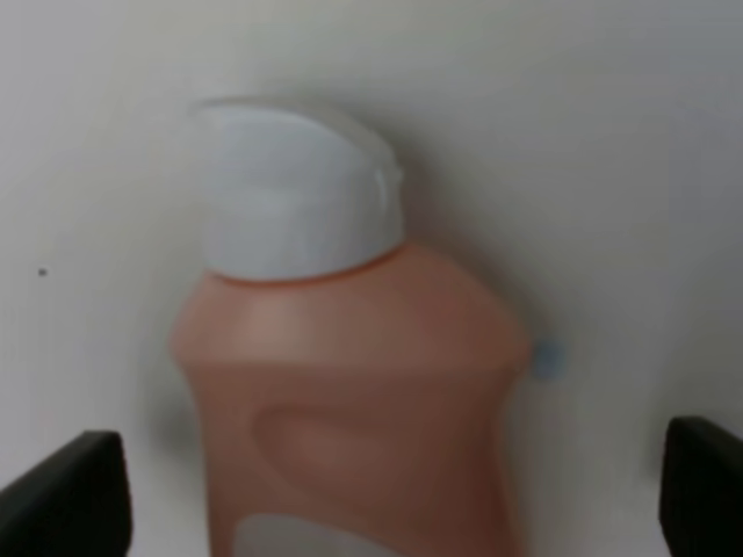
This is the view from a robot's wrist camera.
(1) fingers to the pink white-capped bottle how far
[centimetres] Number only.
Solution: 2.4
